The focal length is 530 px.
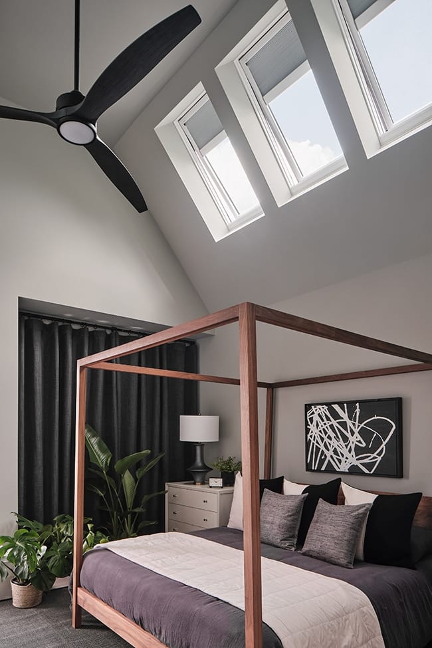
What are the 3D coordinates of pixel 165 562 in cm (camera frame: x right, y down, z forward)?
(-30, 141, 315)

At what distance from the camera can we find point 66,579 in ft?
14.2

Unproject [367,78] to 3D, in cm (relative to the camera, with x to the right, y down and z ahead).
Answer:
(104, -168, 365)

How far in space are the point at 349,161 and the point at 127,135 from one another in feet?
7.23

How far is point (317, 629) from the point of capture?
233 centimetres

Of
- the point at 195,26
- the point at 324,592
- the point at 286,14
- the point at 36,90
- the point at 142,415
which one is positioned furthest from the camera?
the point at 142,415

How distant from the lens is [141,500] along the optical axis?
524 centimetres

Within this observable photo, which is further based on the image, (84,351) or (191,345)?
(191,345)

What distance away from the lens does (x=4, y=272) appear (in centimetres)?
422

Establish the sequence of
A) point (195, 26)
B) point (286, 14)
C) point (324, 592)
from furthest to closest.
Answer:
point (286, 14) > point (324, 592) > point (195, 26)

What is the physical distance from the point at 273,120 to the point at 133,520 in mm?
3844

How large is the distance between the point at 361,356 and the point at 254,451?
7.93 ft

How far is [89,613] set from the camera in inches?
136

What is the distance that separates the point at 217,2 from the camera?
3.57 m

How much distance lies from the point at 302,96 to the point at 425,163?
3.73 ft

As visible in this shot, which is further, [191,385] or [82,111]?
[191,385]

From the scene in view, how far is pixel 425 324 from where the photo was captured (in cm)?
386

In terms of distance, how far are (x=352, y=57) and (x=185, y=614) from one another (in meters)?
3.48

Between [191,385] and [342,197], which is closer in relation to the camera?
[342,197]

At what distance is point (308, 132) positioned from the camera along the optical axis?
419cm

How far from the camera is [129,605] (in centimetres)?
283

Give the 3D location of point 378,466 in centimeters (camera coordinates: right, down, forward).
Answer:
(121, 106, 396)

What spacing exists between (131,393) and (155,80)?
9.32 ft
